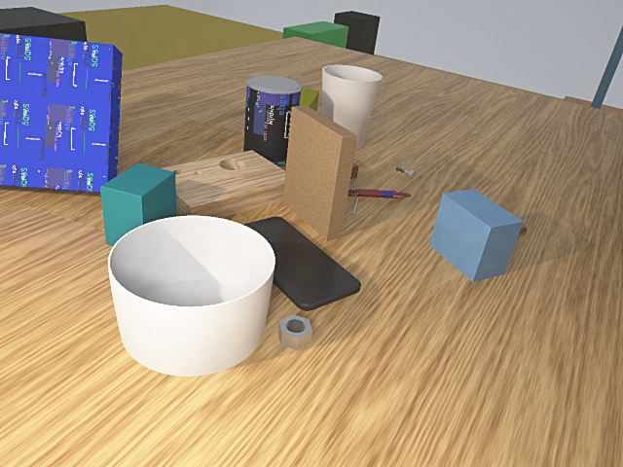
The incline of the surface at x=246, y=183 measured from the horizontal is 0°.
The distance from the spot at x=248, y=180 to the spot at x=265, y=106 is 11.6 centimetres.
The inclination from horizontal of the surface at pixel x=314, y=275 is 0°.
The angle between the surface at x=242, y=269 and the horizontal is 86°.
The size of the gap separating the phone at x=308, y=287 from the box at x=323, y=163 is 2.3 centimetres.
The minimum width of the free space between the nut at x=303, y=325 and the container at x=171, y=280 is 1.1 centimetres.
